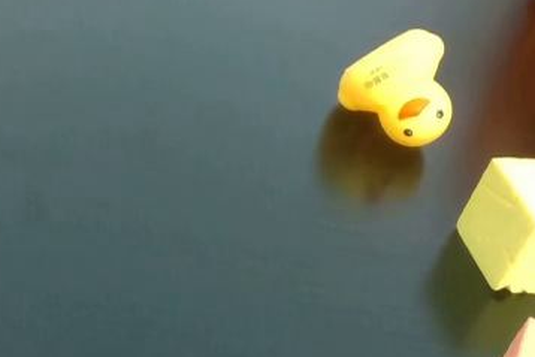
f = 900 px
Seen from the camera, the yellow toy duck lies at a depth of 0.393 meters.
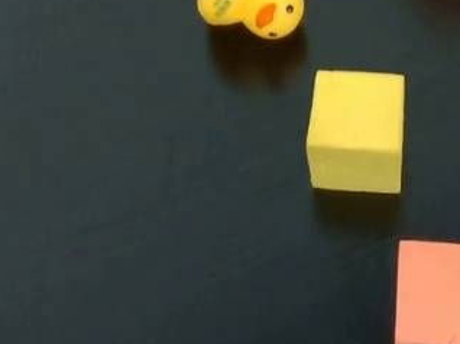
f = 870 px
Seen from the camera, the yellow block lies at a depth of 0.353 meters.
